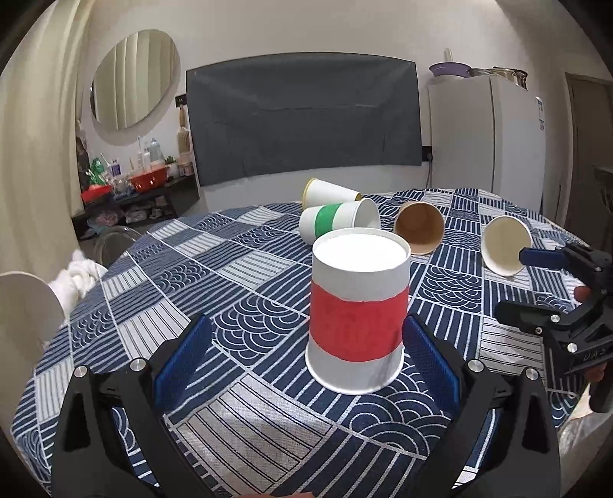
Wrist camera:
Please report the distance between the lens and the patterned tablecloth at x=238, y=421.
About 11.5 cm from the camera.

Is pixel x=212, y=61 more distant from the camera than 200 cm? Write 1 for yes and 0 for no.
0

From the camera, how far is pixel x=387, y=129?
102.6 cm.

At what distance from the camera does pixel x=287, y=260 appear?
Close to 30.2 cm.

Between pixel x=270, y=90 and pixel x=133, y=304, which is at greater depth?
Pixel x=270, y=90 is deeper.

